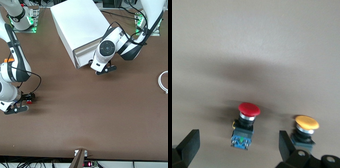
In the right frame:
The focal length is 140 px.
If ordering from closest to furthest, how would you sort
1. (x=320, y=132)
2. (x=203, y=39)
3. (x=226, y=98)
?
(x=203, y=39)
(x=226, y=98)
(x=320, y=132)

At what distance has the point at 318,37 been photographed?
23.6 centimetres

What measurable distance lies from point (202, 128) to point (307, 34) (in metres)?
0.26

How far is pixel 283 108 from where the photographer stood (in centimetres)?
26.1

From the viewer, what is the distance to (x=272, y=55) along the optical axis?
0.787 ft

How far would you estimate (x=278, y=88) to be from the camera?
9.93 inches

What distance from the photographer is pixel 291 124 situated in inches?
10.54

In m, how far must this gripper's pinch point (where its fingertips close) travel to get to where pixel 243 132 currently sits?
0.08

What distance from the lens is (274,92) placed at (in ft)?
0.83

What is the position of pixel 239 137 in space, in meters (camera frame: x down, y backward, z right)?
(0.094, -0.236, -0.028)

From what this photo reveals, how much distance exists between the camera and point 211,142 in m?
0.27

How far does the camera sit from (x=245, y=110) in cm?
23.0

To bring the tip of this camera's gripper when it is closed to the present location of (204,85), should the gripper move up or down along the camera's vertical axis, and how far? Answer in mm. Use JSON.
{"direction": "up", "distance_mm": 57}

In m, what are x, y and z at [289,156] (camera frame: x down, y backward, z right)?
(0.060, -0.113, 0.028)

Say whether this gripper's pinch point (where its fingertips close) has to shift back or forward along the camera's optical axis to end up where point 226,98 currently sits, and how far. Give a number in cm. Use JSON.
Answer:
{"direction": "forward", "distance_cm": 9.0}

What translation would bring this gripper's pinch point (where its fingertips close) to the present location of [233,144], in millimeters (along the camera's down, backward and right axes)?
(48, -76, -21)

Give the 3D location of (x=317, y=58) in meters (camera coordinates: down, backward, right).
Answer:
(-0.045, -0.244, 0.109)

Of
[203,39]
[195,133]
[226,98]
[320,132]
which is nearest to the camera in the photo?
[195,133]

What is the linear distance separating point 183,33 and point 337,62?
0.906 ft

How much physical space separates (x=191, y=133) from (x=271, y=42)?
0.18 meters

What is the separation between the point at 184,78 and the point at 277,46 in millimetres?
176

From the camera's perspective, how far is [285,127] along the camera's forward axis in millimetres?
268

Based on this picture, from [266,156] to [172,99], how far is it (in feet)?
0.72

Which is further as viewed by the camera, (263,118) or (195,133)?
(263,118)

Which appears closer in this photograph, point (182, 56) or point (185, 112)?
point (182, 56)

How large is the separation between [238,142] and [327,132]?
0.18m

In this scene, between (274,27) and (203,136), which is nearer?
(274,27)
